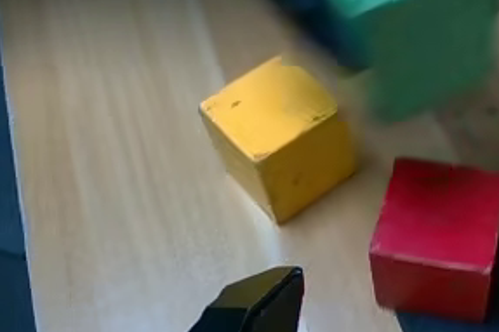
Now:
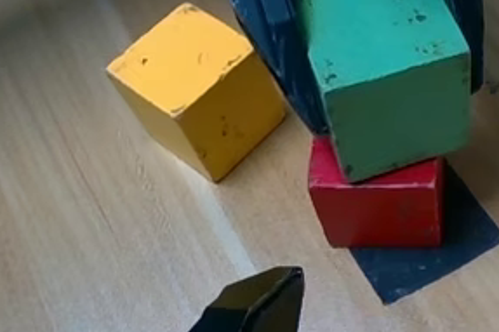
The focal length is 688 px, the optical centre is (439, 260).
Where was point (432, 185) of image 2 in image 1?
[482, 261]
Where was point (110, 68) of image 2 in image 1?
[203, 105]
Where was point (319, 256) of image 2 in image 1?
[364, 314]
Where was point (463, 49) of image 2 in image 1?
moved
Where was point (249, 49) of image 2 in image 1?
[334, 109]
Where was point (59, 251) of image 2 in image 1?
[122, 265]
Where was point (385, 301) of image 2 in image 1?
out of view
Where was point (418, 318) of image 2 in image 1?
out of view
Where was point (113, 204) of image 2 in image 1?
[180, 228]
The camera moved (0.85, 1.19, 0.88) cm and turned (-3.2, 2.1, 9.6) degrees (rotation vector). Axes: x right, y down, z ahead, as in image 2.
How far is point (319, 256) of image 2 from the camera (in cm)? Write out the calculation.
In image 1: (364, 314)
Lens distortion: small
With the camera's turn undone = (364, 314) rotated by (3.2, -2.1, -9.6) degrees = (346, 290)
Shift in y = 290 − 256 = 34 px
Pixels from centre = 290 − 260 = 30 px
Depth = (focal length × move down − pixels from centre × move ahead) ÷ shift = (688 × 1.19 − 30 × 0.88) ÷ 34 = (818.72 − 26.4) ÷ 34 = 792.32 ÷ 34 = 23.3 cm
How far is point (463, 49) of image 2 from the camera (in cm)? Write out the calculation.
In image 1: it moved, so can't triangulate
Depth by eye ≈ 18.5 cm
